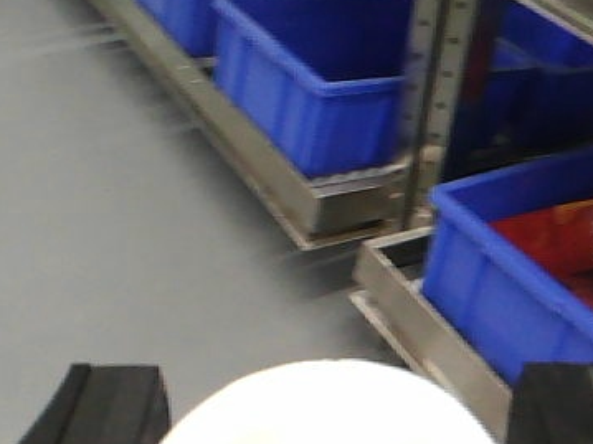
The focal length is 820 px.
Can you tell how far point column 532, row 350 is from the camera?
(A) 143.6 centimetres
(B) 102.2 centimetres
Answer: B
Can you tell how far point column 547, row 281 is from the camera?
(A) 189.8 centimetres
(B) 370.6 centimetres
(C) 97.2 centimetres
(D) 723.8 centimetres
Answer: C
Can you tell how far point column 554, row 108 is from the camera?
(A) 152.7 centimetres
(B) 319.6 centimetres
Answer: A
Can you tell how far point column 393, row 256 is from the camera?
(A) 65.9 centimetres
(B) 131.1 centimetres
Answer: B
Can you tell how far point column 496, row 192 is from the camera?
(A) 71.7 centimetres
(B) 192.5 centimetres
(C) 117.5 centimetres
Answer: C
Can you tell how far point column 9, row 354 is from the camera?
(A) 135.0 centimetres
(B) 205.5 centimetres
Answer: A
